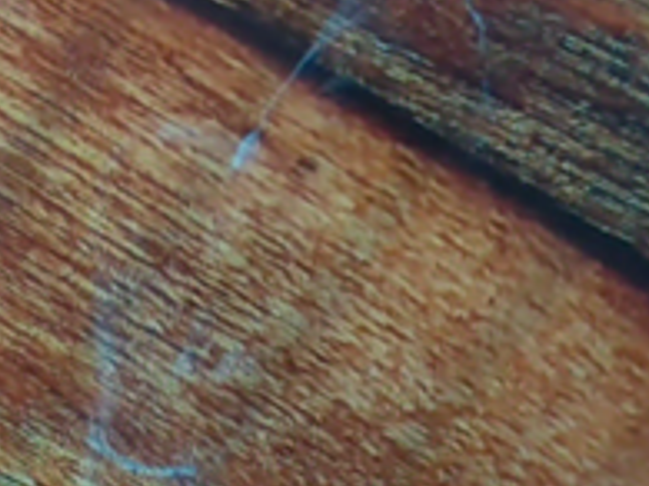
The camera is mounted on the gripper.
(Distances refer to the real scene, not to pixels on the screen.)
how far away is the spot at pixel (504, 94) from the spot at pixel (567, 481) Answer: 93 millimeters
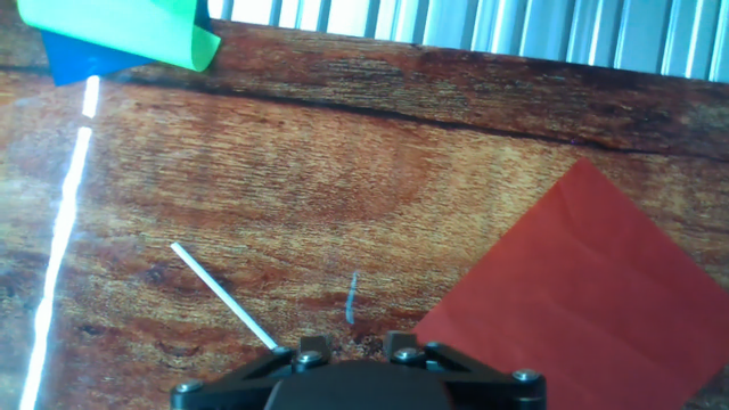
how far away is the spot at pixel (67, 164) from the spot at pixel (164, 26) Answer: 141 millimeters
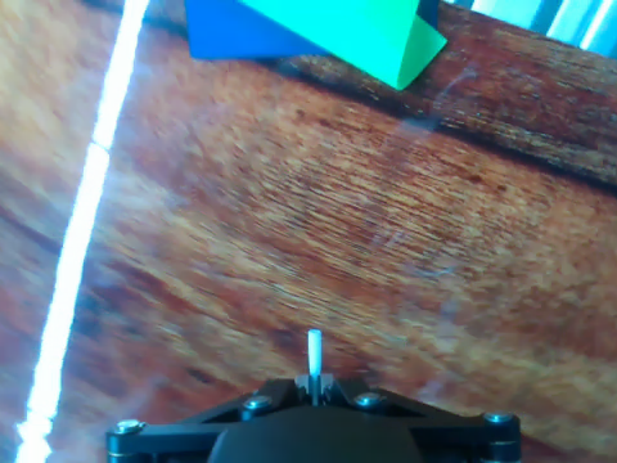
how far away is the spot at pixel (37, 383) from the spot at pixel (197, 376) Answer: 134 millimeters
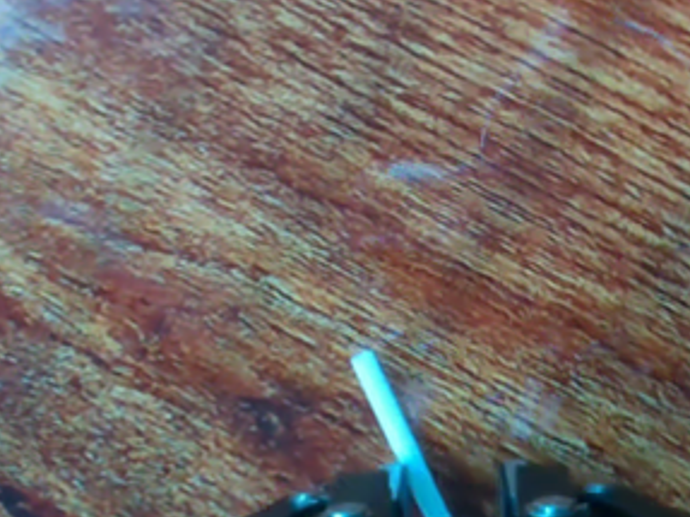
how far away is the spot at pixel (30, 246) from the spot at pixel (179, 162) Answer: 44 millimeters
